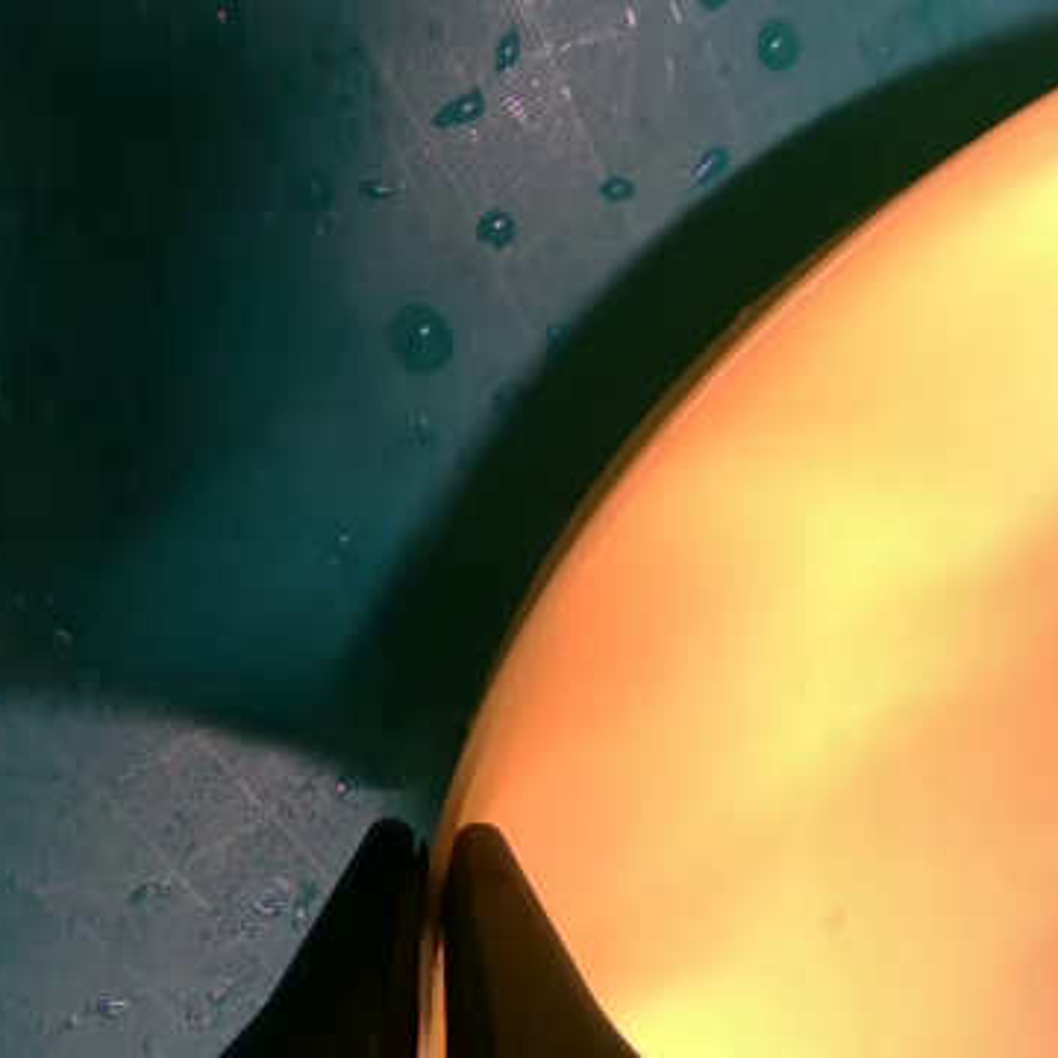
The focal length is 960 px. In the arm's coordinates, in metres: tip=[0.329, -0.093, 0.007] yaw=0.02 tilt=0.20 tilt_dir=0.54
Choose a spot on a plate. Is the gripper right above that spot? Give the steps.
Plate: at (959, 592)
Going straight down, the gripper lands at: (405, 790)
Error right in the picture: about 0.063 m
Error up in the picture: about 0.021 m
Picture right, in the arm's axes = (cos(yaw), sin(yaw)) = (cos(0.02), sin(0.02)) = (1.000, 0.020)
Picture up, in the arm's axes = (-sin(yaw), cos(yaw)) = (-0.020, 1.000)
Move = error right * picture right + error up * picture up = 0.063 * (1.000, 0.020) + 0.021 * (-0.020, 1.000) = (0.063, 0.022) m
Target = tip + move = (0.329, -0.093) + (0.063, 0.022) = (0.392, -0.071) m
Length of the move = sqrt(0.063^2 + 0.022^2) = 0.067 m
Lined up (within 0.02 m)? 0.067 >= 0.02, so no
